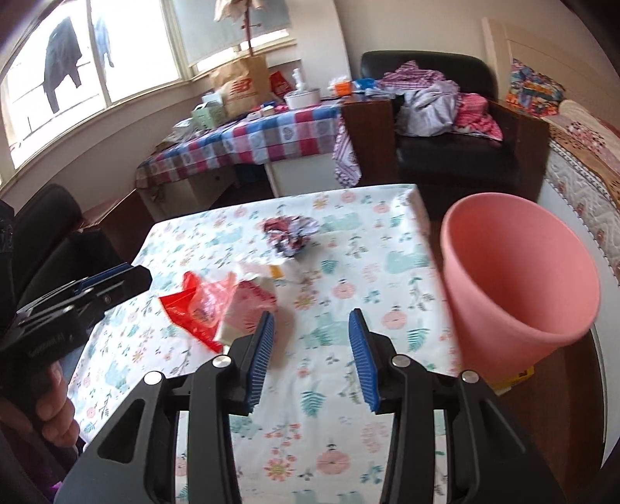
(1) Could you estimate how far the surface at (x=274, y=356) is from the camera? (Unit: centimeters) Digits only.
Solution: 20.7
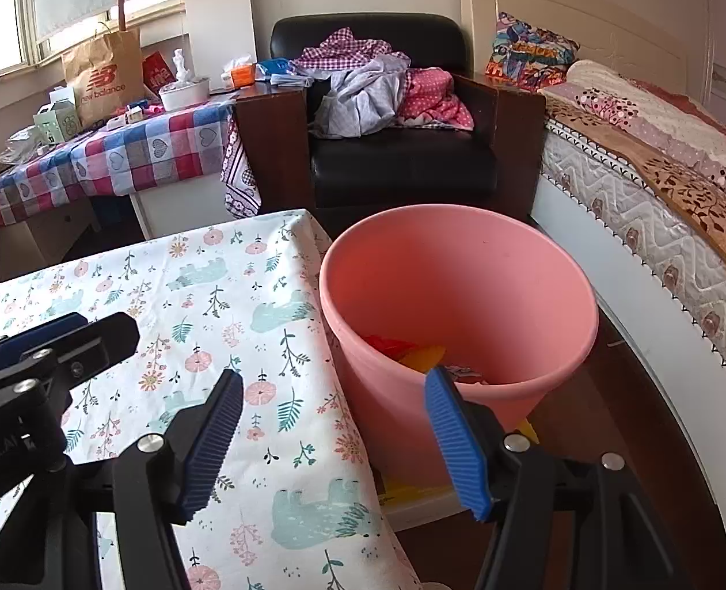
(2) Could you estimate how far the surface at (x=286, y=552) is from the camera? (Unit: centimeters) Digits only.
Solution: 15.0
